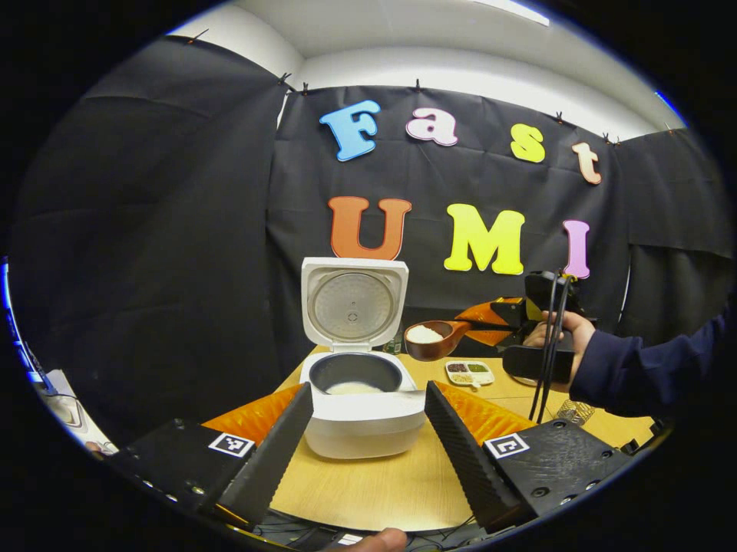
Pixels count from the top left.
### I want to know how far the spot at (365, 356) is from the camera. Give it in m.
Approximately 0.528 m.

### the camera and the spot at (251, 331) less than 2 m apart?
Yes.

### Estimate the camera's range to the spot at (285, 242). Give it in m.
Approximately 0.867 m.

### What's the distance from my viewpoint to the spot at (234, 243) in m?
Approximately 0.725 m.

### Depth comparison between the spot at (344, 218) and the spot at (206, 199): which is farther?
The spot at (344, 218).

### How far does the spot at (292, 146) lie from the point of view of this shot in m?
Approximately 0.832 m.

